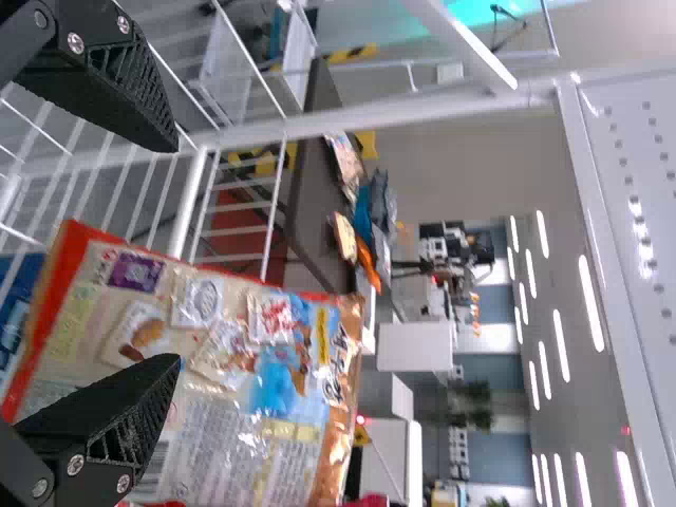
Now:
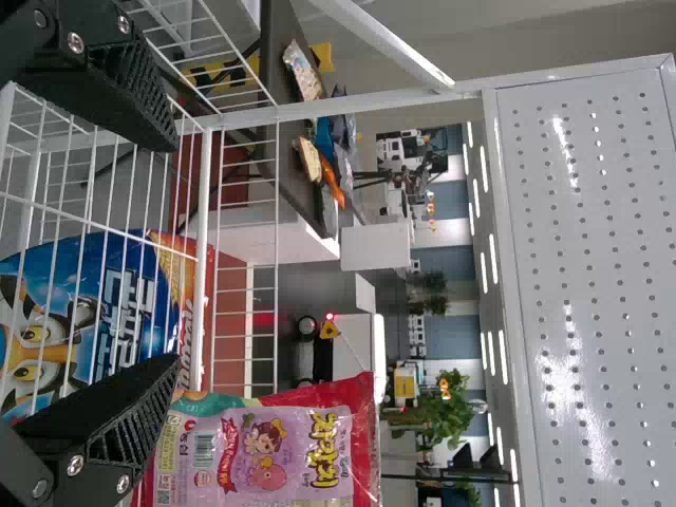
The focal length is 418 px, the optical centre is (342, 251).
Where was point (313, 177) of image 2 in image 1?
[346, 255]
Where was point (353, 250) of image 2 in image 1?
[390, 348]
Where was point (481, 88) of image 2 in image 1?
[554, 85]
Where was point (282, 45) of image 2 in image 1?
hidden
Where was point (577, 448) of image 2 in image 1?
out of view
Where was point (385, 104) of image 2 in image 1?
[423, 111]
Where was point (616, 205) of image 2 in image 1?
out of view
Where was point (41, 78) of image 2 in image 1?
on the gripper
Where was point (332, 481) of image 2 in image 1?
out of view
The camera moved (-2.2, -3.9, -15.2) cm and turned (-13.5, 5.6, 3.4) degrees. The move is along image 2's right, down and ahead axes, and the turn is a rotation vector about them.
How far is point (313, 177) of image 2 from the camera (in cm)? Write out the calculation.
Match in image 1: (346, 255)
Lens distortion: small
With the camera's turn undone = (346, 255) rotated by (13.5, -5.6, -3.4) degrees = (302, 156)
Disparity in y = 156 - 177 = -21 px
Pixels from centre = 156 - 251 = -95 px
Depth = (focal length * move down - pixels from centre * move ahead) / disparity = (418 * (-3.9) - (-95) * (-15.2)) / (-21) = (-1630.2 - 1444) / (-21) = -3074.2 / (-21) = 146.4 cm
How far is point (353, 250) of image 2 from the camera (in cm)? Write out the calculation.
Match in image 1: (390, 348)
Lens distortion: small
With the camera's turn undone = (390, 348) rotated by (13.5, -5.6, -3.4) degrees = (351, 246)
Disparity in y = 246 - 250 = -4 px, too small to triangulate
Depth ~ 521.7 cm
